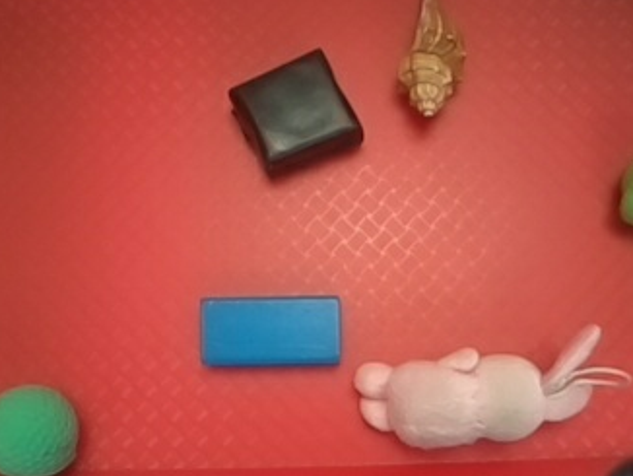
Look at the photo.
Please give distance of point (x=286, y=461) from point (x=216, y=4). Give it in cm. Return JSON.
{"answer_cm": 22.5}
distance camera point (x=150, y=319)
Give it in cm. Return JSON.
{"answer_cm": 30.3}
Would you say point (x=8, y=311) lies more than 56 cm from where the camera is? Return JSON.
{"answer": false}
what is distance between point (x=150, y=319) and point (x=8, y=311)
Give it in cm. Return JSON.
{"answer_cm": 6.9}
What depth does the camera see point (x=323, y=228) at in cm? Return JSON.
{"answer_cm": 30.8}
